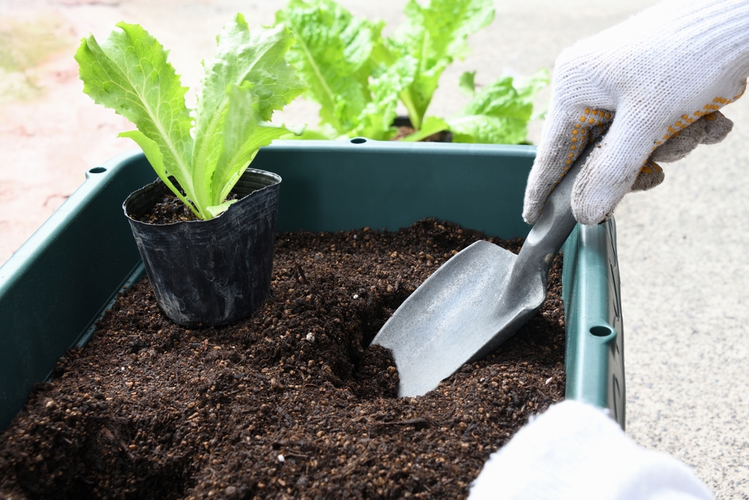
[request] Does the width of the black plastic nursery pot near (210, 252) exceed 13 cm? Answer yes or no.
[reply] No
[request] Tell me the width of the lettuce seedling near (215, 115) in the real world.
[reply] Approximately 11.4 cm
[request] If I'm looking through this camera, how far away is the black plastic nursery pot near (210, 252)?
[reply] Approximately 53.4 cm
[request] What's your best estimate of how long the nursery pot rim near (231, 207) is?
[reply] Approximately 9.2 cm
